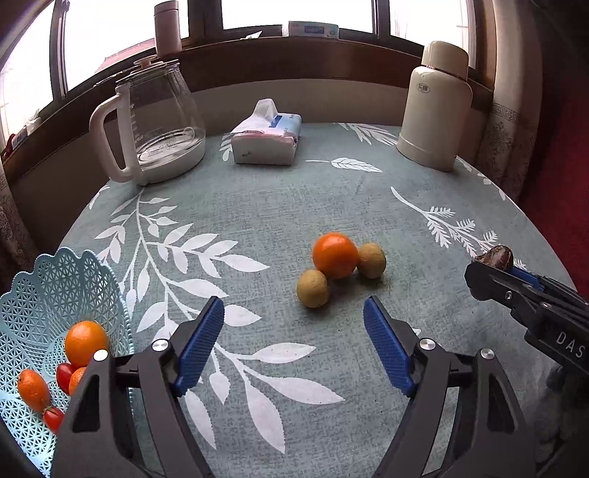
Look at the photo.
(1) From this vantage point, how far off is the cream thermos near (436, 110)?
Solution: Around 275 mm.
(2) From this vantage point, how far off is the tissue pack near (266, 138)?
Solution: Around 296 mm.
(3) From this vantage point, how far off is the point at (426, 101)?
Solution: Around 278 mm.
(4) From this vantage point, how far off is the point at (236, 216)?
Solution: Around 237 mm.
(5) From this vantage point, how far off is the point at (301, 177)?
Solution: Around 288 mm.
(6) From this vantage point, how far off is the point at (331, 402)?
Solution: Around 117 mm.
